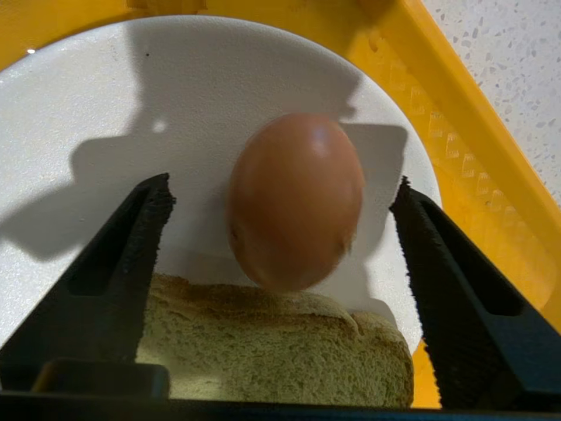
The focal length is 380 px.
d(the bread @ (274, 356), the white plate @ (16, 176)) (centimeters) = 10.4
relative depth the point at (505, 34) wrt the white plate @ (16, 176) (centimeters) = 6.1
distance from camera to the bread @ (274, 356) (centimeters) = 13.9
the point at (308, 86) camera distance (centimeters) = 11.3
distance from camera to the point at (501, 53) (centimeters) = 15.8
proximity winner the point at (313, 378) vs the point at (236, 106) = point at (236, 106)
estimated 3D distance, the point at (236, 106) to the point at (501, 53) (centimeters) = 11.7
